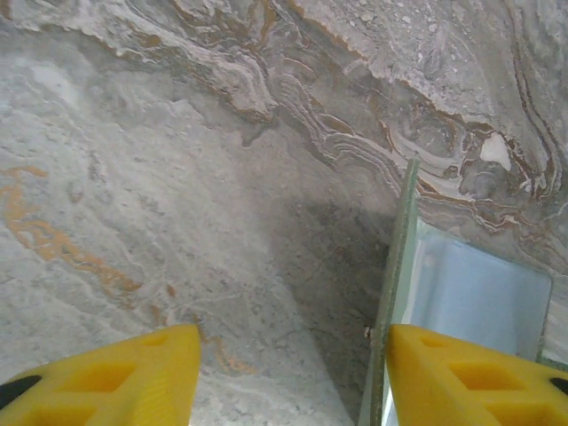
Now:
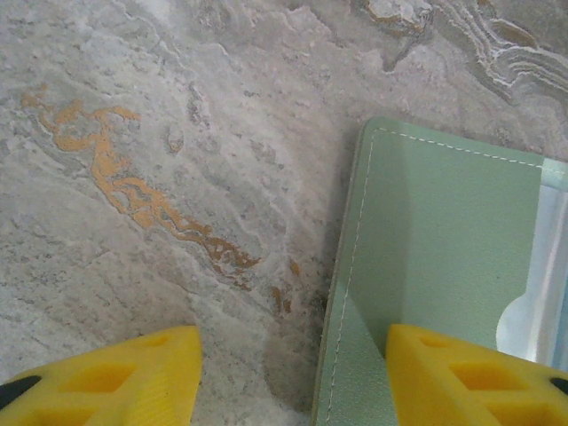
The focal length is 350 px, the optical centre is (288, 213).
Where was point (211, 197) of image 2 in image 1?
[104, 236]
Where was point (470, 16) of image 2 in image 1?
[306, 111]
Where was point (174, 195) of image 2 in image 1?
[73, 234]
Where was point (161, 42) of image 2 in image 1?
[70, 120]
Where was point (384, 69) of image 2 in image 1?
[243, 145]
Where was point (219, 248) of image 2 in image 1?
[109, 276]
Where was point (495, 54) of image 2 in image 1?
[324, 137]
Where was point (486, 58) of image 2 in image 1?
[318, 139]
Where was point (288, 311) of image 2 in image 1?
[165, 325]
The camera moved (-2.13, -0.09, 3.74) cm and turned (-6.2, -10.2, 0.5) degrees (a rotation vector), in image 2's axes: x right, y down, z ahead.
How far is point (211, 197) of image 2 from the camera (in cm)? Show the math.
Same point in image 1: (104, 236)
Lens distortion: small
Without the rotation = (104, 236) rotated by (6.2, 10.2, -0.5) degrees = (178, 199)
Disparity in x = 178 - 211 = -33 px
Pixels from centre = 178 - 288 = -110 px
Depth = (focal length × move right - pixels from centre × move ahead) / disparity = (350 × (-2.13) - (-110) × 3.74) / (-33) = (-745.5 - (-411.4)) / (-33) = -334.1 / (-33) = 10.1 cm
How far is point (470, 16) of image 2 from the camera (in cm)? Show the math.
Same point in image 1: (306, 111)
Lens distortion: small
Without the rotation = (306, 111) rotated by (6.2, 10.2, -0.5) degrees = (371, 65)
Disparity in x = 371 - 470 = -99 px
Pixels from centre = 371 - 288 = 83 px
Depth = (focal length × move right - pixels from centre × move ahead) / disparity = (350 × (-2.13) - 83 × 3.74) / (-99) = (-745.5 - 310.42) / (-99) = -1055.92 / (-99) = 10.7 cm
